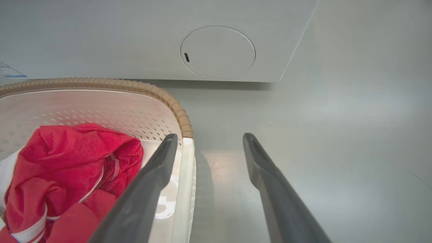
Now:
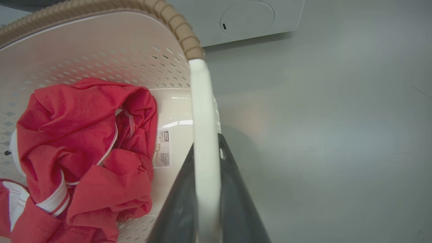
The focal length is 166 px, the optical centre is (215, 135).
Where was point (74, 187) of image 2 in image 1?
[52, 221]
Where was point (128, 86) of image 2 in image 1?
[123, 135]
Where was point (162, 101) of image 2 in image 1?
[149, 151]
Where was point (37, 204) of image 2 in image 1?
[12, 234]
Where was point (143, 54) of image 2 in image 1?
[146, 118]
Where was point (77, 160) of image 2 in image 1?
[62, 195]
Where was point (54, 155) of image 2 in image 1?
[46, 189]
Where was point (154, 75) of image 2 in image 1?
[149, 131]
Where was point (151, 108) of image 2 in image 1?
[137, 156]
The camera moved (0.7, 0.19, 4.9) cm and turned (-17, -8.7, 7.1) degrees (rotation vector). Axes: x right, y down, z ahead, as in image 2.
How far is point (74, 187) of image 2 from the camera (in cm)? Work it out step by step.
Same point in image 1: (52, 221)
Lens distortion: too large to triangulate
Estimated depth ≈ 16.5 cm
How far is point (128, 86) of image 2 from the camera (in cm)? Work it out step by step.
Same point in image 1: (123, 135)
Lens distortion: small
Corrected for the turn = (123, 135) rotated by (17, 8.7, -7.1) degrees = (149, 96)
Parallax in x = 149 − 128 = 21 px
Pixels from centre = 149 − 215 = -66 px
Depth = (focal length × move right − pixels from centre × move ahead) / parallax = (166 × 0.7 − (-66) × 4.9) / 21 = (116.2 − (-323.4)) / 21 = 439.6 / 21 = 20.9 cm
